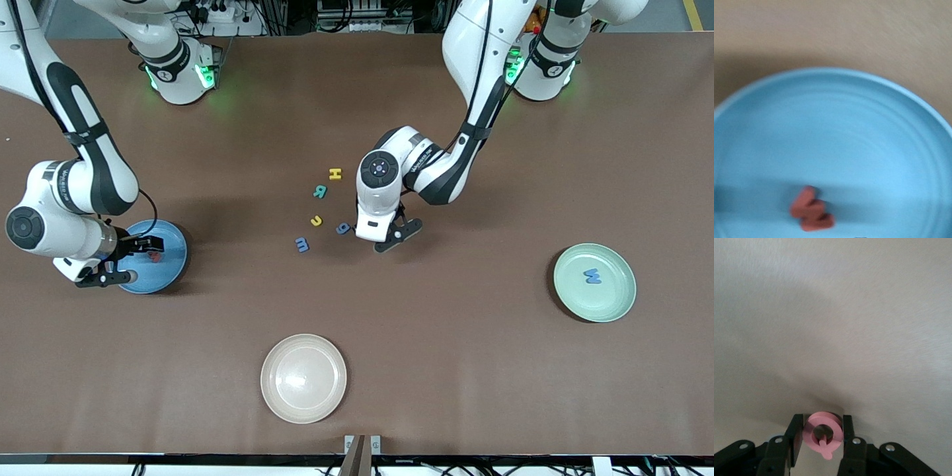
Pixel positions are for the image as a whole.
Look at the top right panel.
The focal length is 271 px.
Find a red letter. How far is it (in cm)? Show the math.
Location: (812, 209)
Endpoints: (798, 195), (822, 230)
Span in the image = √((822 - 798)² + (230 - 195)²) = 42 px
Actual span ≈ 3.2 cm
Distance from the camera = focal length · actual span / span in the image = 271 · 3.2 / 42 = 20.6 cm
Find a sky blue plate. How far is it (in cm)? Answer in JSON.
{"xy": [751, 137], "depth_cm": 18.7}
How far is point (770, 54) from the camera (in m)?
0.17
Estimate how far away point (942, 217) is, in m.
0.19
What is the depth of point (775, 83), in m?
0.16
